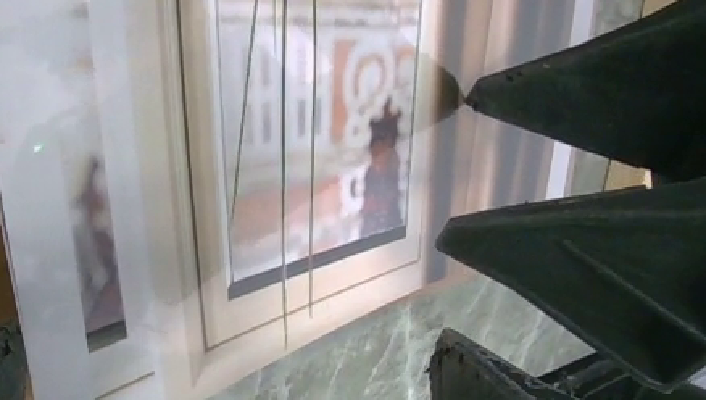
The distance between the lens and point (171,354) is 20 centimetres.
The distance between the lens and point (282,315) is 24 centimetres.
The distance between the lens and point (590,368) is 47 centimetres.
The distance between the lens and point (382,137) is 26 centimetres.
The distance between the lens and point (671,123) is 28 centimetres.
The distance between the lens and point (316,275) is 25 centimetres.
